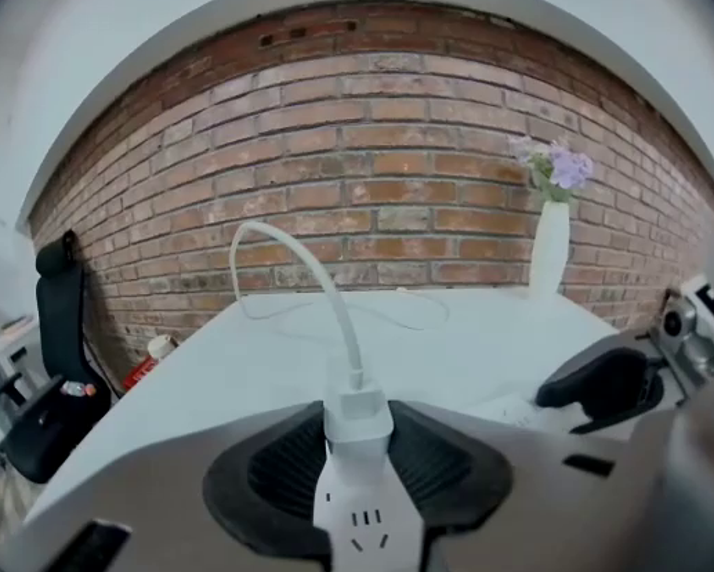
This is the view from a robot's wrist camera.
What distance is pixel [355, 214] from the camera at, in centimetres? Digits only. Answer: 43.0
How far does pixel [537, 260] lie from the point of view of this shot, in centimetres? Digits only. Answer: 35.3
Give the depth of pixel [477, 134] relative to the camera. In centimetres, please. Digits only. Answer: 35.6
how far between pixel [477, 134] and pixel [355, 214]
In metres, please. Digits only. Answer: 0.318
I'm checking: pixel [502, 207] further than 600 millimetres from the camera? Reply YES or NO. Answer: NO
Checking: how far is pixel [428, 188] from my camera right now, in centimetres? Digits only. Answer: 40.2
